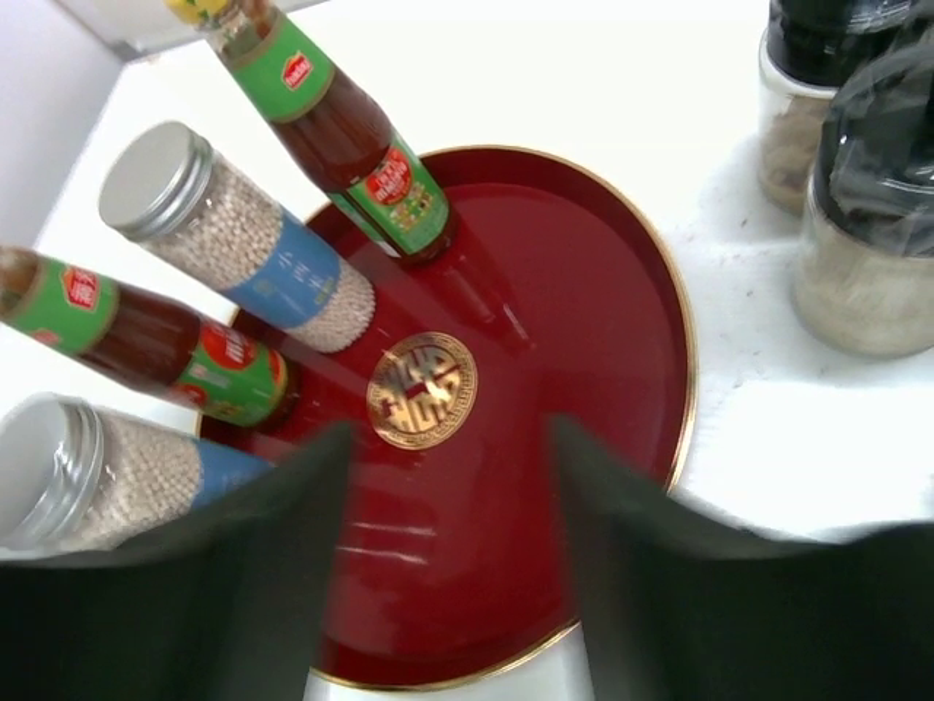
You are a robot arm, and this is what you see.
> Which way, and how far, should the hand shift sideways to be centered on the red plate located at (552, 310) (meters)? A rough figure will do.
0.05 m right
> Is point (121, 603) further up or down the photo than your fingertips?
down
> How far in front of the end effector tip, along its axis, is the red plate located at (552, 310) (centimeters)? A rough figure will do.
roughly 14 cm
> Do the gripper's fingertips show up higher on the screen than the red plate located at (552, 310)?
no
